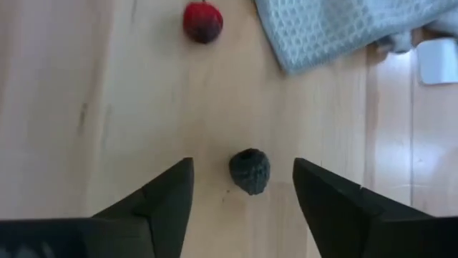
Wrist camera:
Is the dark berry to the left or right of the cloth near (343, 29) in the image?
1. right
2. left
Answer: 2
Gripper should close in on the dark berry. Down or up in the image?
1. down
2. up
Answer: 1
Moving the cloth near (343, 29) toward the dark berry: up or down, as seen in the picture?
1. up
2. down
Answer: 2
